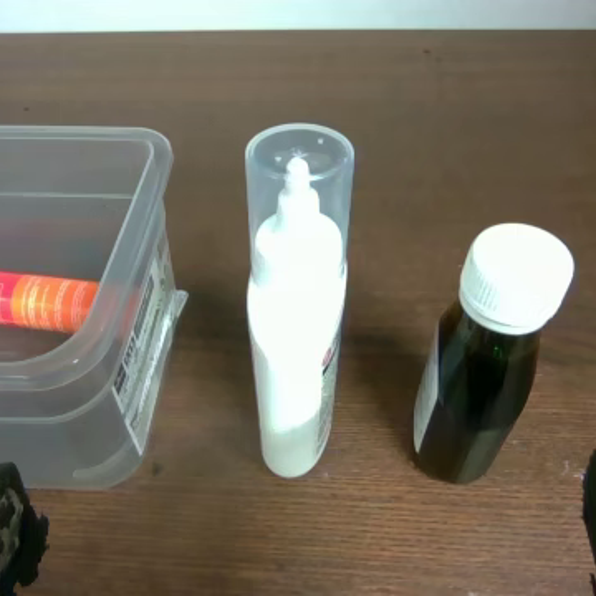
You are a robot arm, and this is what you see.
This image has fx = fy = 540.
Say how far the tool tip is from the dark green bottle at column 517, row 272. about 9.9 cm
